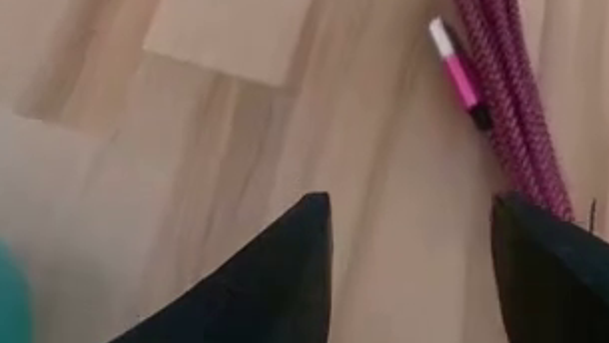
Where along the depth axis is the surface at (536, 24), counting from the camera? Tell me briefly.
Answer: 19.0 centimeters from the camera.
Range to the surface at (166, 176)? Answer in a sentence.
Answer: The surface at (166, 176) sits about 17.3 centimeters away.
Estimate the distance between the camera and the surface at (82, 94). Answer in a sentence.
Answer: The camera is 17.8 centimeters from the surface at (82, 94).
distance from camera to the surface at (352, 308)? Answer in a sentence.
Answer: The camera is 16.6 centimeters from the surface at (352, 308).
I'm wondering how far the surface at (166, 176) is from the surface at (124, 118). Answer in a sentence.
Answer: I'd say 2.0 centimeters.
